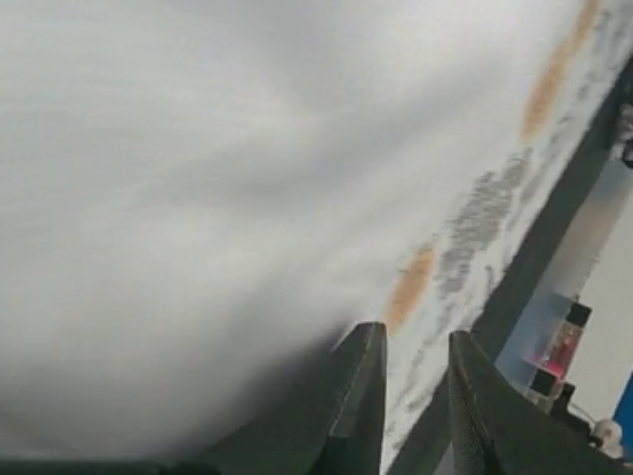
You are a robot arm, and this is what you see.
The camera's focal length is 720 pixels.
Centering the tool tip on the plain white soft cloth t-shirt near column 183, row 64 calls for a sideways translation of 3 cm left.
